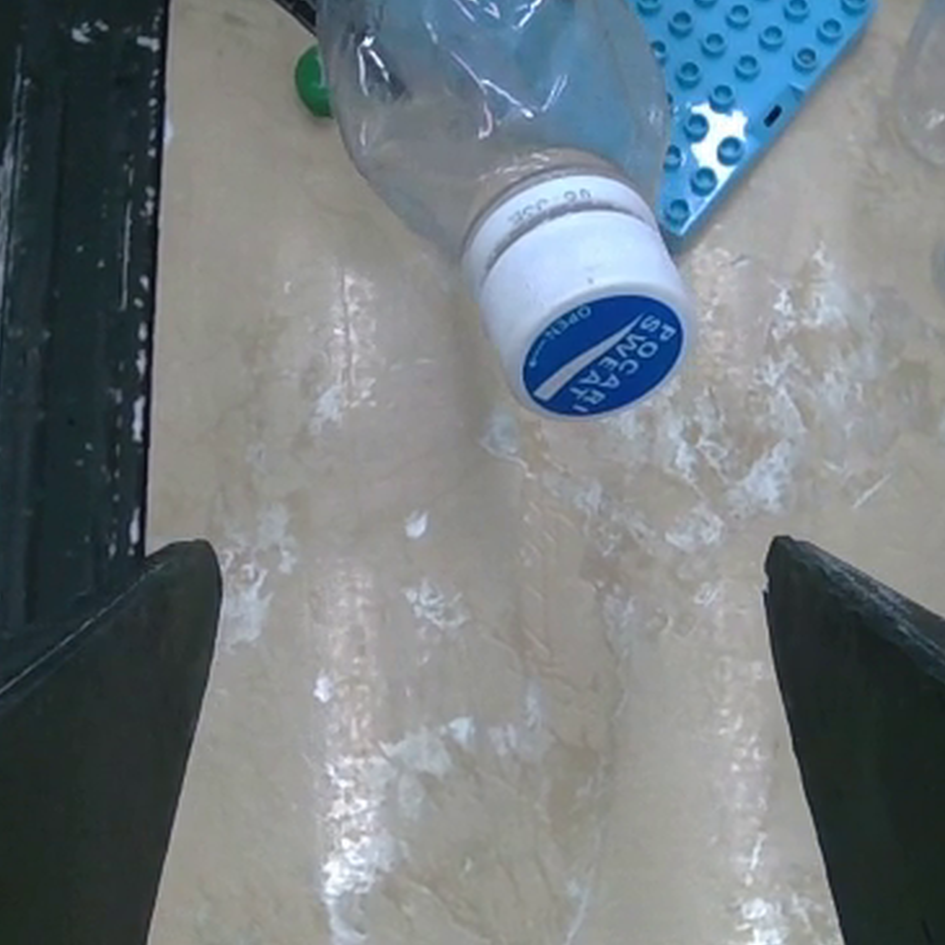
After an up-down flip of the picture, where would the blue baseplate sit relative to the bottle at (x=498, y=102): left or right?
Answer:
right
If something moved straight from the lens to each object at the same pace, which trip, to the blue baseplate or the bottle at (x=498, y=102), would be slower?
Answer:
the blue baseplate
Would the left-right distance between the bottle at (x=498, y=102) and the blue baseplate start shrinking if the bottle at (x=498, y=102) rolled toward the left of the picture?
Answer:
no
